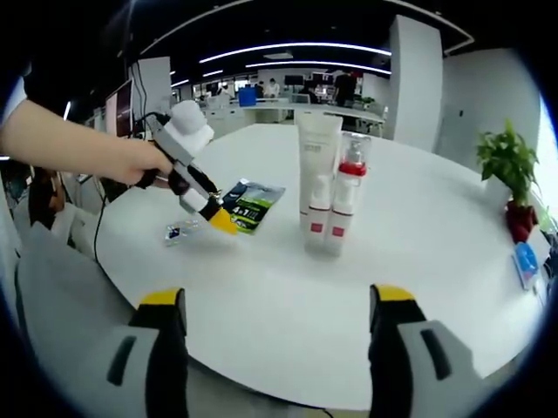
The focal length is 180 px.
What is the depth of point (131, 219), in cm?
33.8
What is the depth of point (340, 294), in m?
0.205
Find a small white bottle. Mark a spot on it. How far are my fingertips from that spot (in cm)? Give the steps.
Where the fingertips would meet: pixel (292, 282), depth ~ 12.8 cm
Small white bottle: pixel (320, 198), depth ~ 21.3 cm
Ahead = object depth - fingertip depth = 21.3 - 12.8 = 8.5 cm
Right of the fingertips ~ 4.0 cm
Down from the fingertips ~ -6.7 cm
Total distance = sqrt(ahead**2 + right**2 + down**2) = sqrt(8.5**2 + 4.0**2 + (-6.7)**2) = 11.5 cm
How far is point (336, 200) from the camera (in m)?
0.210
